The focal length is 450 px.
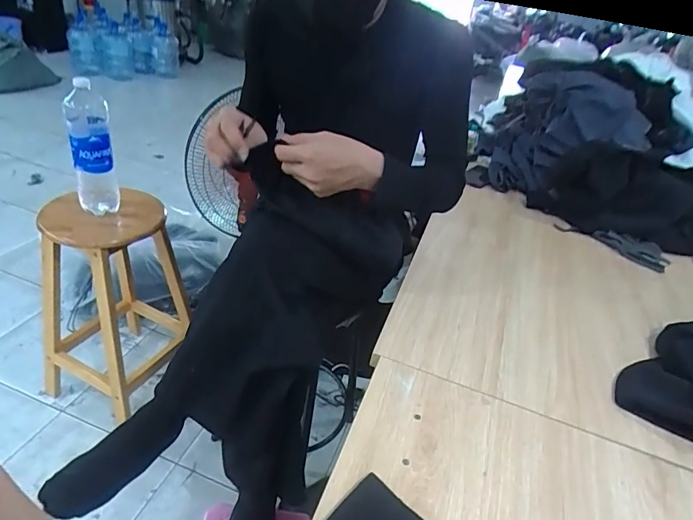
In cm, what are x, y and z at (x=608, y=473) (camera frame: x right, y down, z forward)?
(30.9, 25.2, 53.1)

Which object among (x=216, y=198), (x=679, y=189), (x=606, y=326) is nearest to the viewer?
(x=606, y=326)

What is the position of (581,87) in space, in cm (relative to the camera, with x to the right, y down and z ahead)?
(54.3, -40.0, 104.1)

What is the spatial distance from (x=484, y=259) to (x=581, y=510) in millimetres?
476

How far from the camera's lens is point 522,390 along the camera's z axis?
61.7 cm

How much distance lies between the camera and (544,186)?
3.655 ft

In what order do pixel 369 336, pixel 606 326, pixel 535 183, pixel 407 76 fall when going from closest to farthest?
pixel 407 76 → pixel 606 326 → pixel 535 183 → pixel 369 336

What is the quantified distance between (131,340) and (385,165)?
1258 mm

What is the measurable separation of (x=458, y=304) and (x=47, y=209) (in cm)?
97.4

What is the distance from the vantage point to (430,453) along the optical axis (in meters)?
0.519

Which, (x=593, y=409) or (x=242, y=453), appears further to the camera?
(x=242, y=453)

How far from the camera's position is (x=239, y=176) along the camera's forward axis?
1.263 meters

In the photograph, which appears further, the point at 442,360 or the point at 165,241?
the point at 165,241

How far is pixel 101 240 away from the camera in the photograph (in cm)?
104.1

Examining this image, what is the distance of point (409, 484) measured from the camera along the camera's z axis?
484 mm

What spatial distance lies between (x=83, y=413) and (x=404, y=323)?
1.141m

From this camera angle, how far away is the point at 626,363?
696 millimetres

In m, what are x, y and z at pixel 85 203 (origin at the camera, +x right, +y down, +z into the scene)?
(-0.629, -0.137, 1.086)

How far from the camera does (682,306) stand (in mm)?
800

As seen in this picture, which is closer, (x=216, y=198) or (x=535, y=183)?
(x=535, y=183)

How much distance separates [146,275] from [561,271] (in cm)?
128.0

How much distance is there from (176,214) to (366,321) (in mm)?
969

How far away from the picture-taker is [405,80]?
589 millimetres
